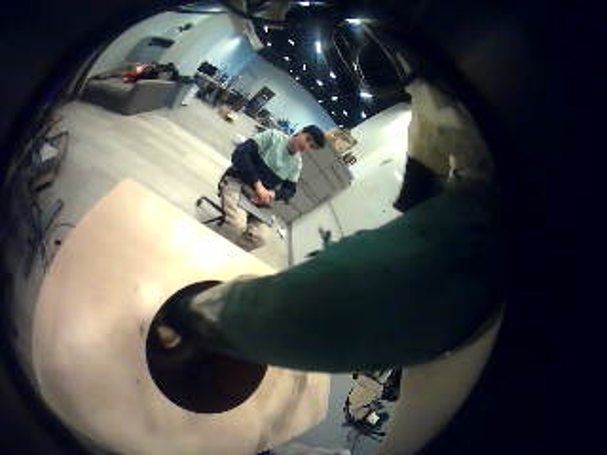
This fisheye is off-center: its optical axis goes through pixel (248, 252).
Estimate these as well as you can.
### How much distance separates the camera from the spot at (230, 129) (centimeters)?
280.7 cm

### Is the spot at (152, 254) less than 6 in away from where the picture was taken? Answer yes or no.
No

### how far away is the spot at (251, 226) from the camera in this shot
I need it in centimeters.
96.2 cm

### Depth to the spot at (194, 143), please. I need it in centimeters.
168.7 cm

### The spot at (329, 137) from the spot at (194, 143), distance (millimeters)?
1873 mm

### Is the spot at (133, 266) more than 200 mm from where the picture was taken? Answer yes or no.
Yes

